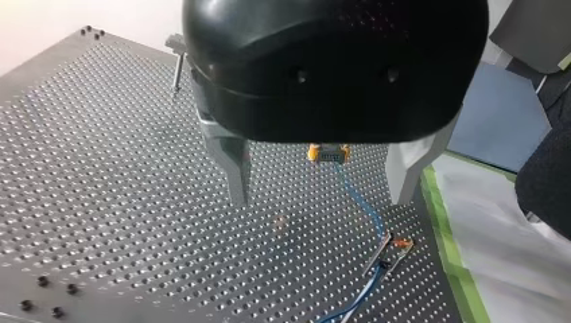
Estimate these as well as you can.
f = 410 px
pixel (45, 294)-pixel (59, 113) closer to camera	pixel (45, 294)
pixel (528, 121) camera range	127.6 centimetres
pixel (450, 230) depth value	76.7 centimetres
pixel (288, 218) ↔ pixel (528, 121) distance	100.4 centimetres
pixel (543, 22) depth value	130.3 centimetres
